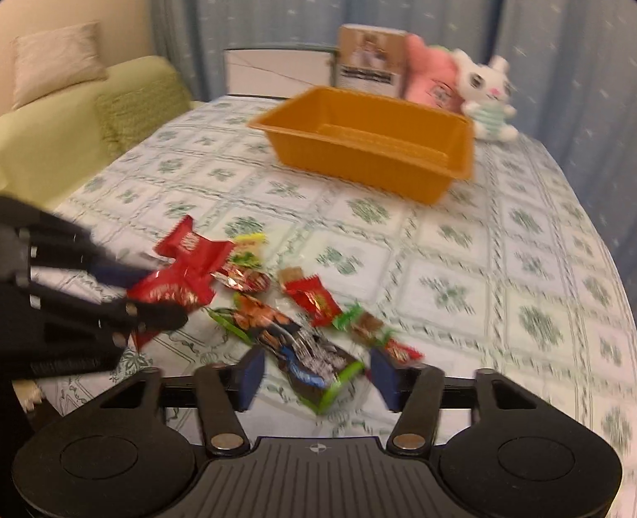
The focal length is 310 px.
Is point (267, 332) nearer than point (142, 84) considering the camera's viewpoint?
Yes

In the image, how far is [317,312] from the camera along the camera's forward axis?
0.707 feet

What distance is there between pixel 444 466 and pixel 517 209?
411 millimetres

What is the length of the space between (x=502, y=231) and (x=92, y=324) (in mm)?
385

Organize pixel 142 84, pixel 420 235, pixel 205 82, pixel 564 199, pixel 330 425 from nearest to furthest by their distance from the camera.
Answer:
pixel 330 425, pixel 420 235, pixel 564 199, pixel 142 84, pixel 205 82

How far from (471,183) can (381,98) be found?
195 mm

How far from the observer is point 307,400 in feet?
0.587

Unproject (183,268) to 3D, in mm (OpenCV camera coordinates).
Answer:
(-88, 5, 189)

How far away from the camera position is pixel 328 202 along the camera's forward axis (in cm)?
34.1

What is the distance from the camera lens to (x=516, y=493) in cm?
3.4

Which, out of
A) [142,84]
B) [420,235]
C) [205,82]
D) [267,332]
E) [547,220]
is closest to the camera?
[267,332]

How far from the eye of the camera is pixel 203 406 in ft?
0.222

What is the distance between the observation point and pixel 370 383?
19.4cm

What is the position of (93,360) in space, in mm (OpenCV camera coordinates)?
(-92, 40, 97)

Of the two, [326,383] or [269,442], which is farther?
[326,383]

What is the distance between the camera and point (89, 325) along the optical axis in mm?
104

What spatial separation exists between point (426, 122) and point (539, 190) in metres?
0.213

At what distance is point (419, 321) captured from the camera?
0.757 ft

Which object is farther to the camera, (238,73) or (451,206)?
(238,73)

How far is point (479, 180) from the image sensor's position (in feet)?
1.312

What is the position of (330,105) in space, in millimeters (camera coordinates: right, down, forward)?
(20, -258, 479)

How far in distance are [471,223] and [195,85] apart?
4.841 ft

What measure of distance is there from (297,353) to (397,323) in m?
0.085
